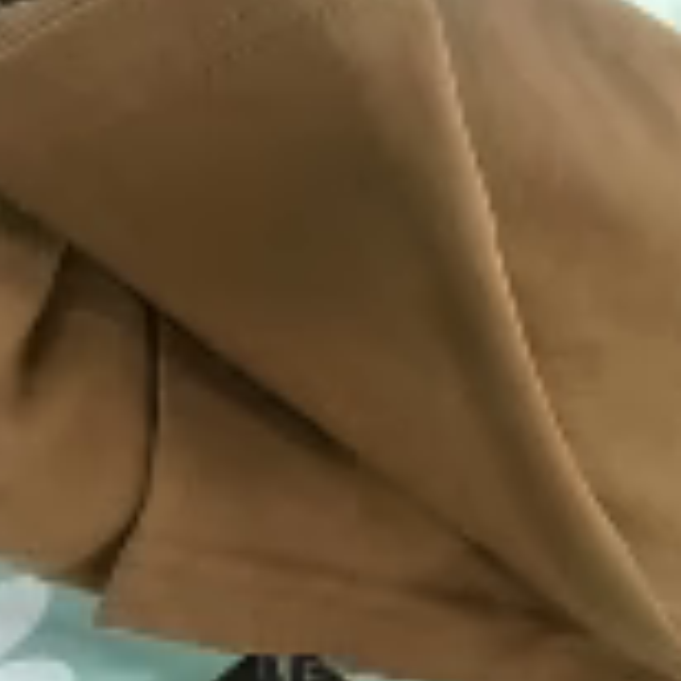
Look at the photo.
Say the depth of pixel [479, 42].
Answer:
~40 centimeters
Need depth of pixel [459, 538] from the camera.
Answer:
~39 centimeters
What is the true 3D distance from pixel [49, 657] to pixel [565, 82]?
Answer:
~19 centimeters
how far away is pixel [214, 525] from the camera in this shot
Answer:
~35 centimeters
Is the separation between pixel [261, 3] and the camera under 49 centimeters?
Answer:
Yep
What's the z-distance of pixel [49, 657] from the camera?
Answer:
~33 centimeters
